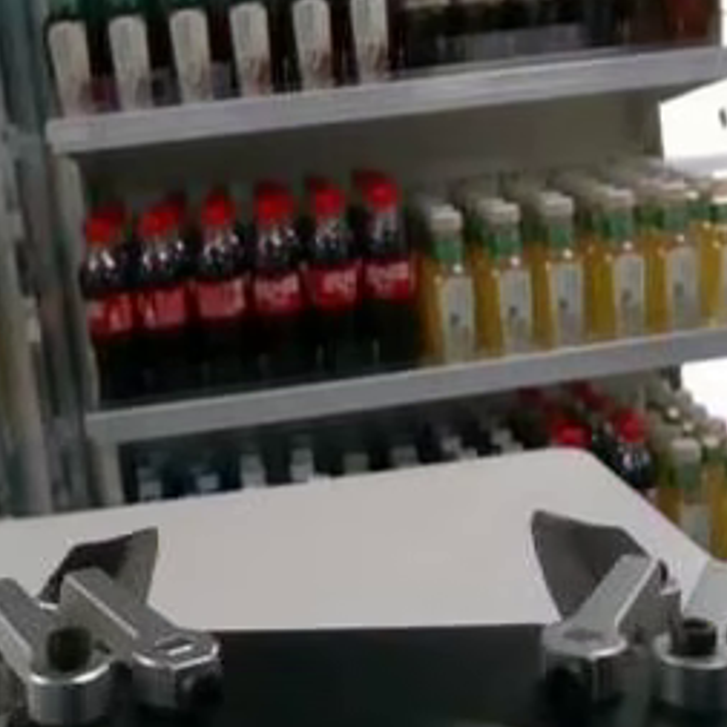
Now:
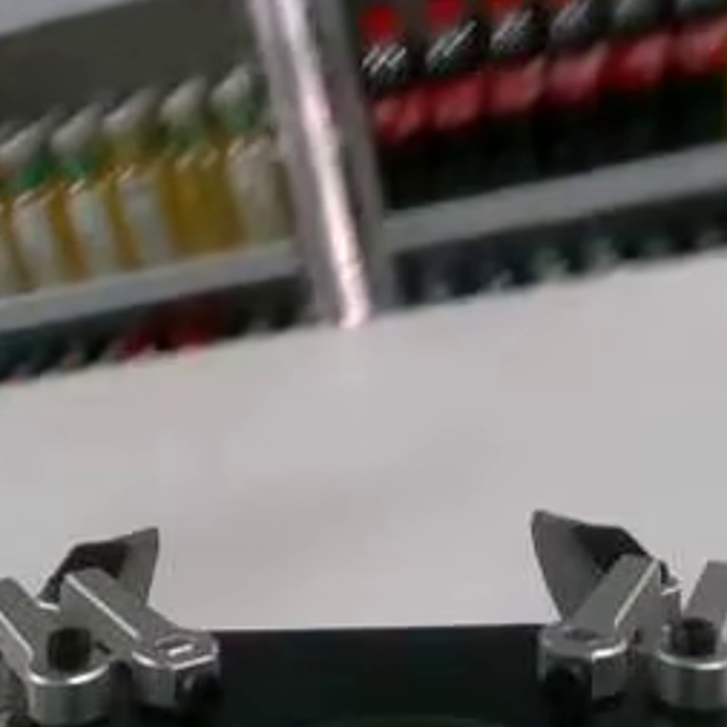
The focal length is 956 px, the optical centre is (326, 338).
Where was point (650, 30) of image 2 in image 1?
[345, 259]
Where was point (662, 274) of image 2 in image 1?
[265, 498]
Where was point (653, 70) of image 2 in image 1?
[347, 295]
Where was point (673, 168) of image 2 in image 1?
[362, 386]
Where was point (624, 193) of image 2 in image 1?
[319, 406]
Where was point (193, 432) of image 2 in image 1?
out of view
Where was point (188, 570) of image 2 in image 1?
out of view
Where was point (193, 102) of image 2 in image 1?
out of view
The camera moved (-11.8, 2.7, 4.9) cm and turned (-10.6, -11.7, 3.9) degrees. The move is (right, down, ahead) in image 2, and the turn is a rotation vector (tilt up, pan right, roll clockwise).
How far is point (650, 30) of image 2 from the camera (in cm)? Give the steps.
In image 1: (345, 259)
Lens distortion: small
Without the rotation = (345, 259) rotated by (10.6, 11.7, -3.9) degrees = (536, 63)
Shift in x = 536 - 650 = -114 px
Pixels from centre = 536 - 326 = 210 px
Depth = (focal length · move right - pixels from centre · move ahead) / shift = (956 · (-11.8) - 210 · 4.9) / (-114) = (-11280.8 - 1029) / (-114) = -12309.8 / (-114) = 108.0 cm
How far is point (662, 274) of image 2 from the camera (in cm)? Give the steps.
In image 1: (265, 498)
Lens distortion: small
Without the rotation = (265, 498) rotated by (10.6, 11.7, -3.9) degrees = (466, 317)
Shift in x = 466 - 662 = -196 px
Pixels from centre = 466 - 326 = 140 px
Depth = (focal length · move right - pixels from centre · move ahead) / shift = (956 · (-11.8) - 140 · 4.9) / (-196) = (-11280.8 - 686) / (-196) = -11966.8 / (-196) = 61.1 cm
